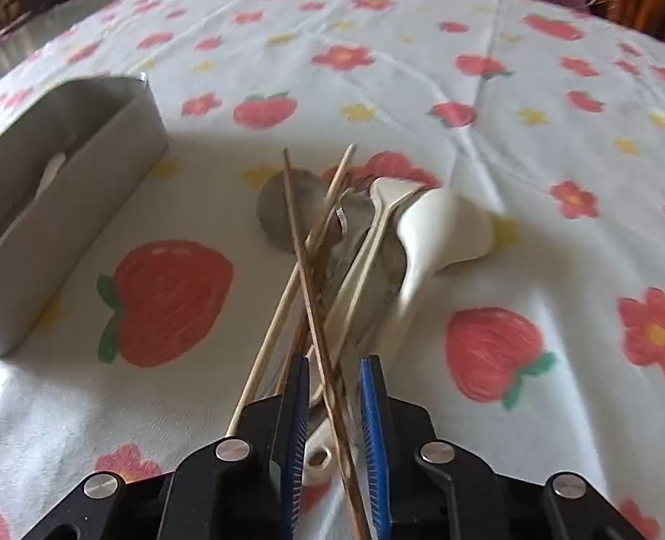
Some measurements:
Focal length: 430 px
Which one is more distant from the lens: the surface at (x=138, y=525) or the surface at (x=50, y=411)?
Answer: The surface at (x=50, y=411) is further.
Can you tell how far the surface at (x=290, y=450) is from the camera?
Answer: It's 83 mm away.
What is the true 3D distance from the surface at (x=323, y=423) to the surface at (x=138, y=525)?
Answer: Estimated: 106 mm.
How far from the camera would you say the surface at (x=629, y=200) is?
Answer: About 235 mm from the camera.
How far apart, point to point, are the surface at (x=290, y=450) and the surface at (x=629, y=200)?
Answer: Around 271 mm.
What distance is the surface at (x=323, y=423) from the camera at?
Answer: Looks like 163 mm.
